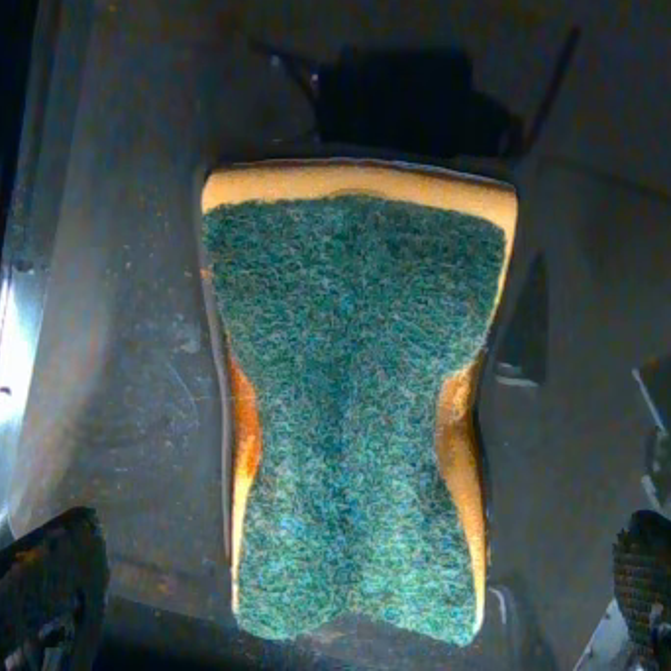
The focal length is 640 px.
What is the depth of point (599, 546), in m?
0.157
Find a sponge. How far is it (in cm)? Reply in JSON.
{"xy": [354, 248], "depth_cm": 10.9}
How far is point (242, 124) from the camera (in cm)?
12.7
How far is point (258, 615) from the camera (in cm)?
12.9
